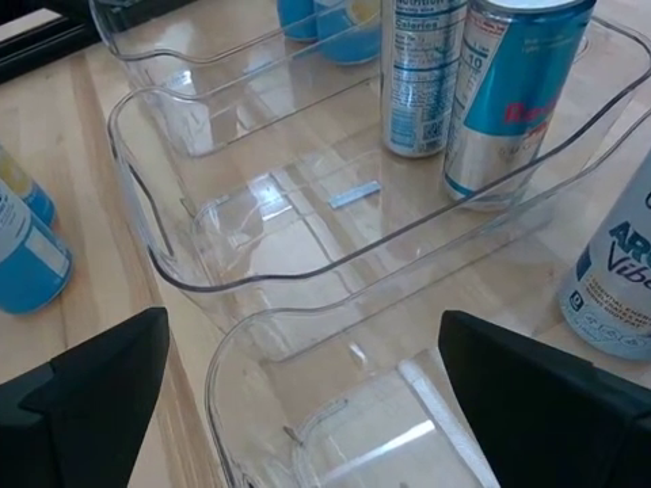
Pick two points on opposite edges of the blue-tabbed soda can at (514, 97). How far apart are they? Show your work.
True size ≈ 4.9 cm
Edge pixels: (456, 89), (555, 104)
Size in pixels = √((555 - 456)² + (104 - 89)²) = 100 px
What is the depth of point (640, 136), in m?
0.304
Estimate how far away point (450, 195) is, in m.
0.299
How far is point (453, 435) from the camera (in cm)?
22.0
